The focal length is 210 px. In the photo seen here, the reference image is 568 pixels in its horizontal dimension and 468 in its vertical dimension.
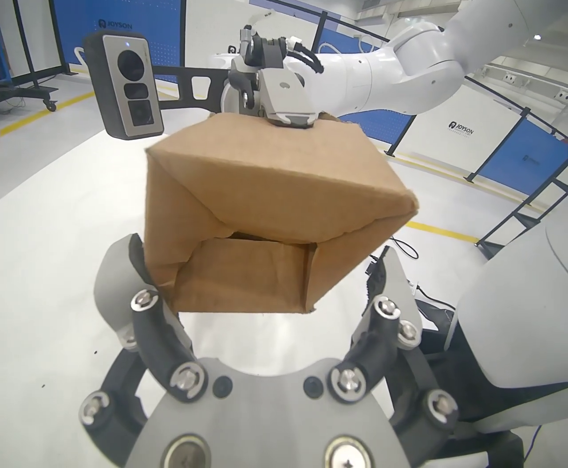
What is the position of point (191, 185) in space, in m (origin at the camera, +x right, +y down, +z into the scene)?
(-0.025, -0.016, 0.065)

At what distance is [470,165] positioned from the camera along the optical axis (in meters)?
2.993

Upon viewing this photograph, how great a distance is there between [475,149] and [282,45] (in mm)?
4100

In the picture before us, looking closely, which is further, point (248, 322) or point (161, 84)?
point (161, 84)

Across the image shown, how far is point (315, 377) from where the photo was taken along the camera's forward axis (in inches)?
2.36

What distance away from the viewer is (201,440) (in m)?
0.047

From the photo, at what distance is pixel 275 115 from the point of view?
0.094 m

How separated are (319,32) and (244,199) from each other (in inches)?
115.32

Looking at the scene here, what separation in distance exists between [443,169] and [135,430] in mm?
4165

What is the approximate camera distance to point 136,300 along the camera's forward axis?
0.254ft

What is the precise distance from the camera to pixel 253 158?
65 millimetres

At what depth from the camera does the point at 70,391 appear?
6.99 inches

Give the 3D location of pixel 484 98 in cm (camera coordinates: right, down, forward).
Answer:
(264.4, -173.8, 237.4)

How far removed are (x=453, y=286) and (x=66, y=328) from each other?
1881mm

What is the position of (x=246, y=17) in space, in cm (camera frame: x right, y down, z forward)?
(-25.0, -222.3, 199.4)

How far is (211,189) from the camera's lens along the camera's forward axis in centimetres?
6.7

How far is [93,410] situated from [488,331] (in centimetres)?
46.1

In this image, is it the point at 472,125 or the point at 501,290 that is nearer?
the point at 501,290

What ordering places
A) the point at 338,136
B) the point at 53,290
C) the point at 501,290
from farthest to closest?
the point at 501,290 > the point at 53,290 > the point at 338,136

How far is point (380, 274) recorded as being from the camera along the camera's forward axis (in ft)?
0.330

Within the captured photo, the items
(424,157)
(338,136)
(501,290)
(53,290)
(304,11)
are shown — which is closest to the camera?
(338,136)

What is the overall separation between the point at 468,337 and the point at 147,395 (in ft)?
1.526

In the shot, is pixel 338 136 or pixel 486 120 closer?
pixel 338 136
